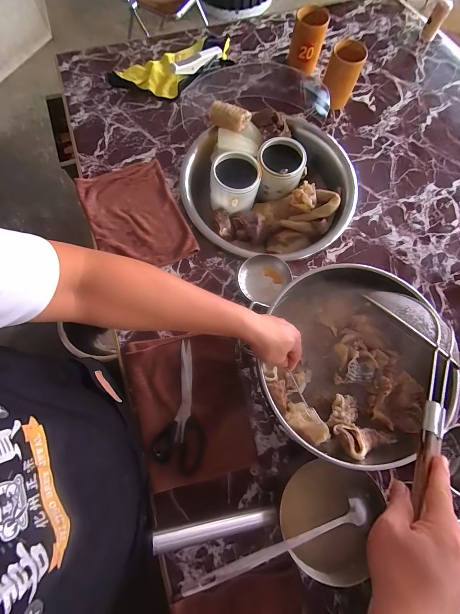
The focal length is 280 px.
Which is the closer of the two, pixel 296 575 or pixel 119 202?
pixel 296 575

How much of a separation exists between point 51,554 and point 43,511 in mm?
33

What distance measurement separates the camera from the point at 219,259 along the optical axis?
67.0 centimetres

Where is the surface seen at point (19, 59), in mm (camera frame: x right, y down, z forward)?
(-1299, -1521, 1744)

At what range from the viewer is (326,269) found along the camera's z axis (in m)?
0.571

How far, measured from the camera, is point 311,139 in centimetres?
79.6

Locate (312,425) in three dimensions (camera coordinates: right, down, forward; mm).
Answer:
(147, 212, 505)

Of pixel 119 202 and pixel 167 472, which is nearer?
pixel 167 472

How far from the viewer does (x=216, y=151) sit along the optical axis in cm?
76.8

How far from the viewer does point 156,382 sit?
1.898 ft

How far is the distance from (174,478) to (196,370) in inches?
7.87

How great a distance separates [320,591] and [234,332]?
1.648ft

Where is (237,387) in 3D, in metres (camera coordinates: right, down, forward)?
(0.016, 0.161, 0.569)

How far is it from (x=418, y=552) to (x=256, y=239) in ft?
2.177

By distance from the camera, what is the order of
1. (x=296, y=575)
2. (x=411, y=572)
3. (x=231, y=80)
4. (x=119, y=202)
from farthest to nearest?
(x=231, y=80)
(x=119, y=202)
(x=296, y=575)
(x=411, y=572)

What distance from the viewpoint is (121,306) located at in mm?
327

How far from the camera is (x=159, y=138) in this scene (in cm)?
76.9

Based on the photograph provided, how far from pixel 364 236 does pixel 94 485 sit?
0.720 metres

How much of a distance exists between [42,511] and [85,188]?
67.8 centimetres

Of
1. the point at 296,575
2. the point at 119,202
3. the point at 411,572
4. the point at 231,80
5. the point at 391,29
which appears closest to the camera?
the point at 411,572

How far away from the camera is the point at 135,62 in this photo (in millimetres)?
843

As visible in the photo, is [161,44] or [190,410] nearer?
[190,410]

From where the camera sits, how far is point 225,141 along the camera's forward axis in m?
0.741
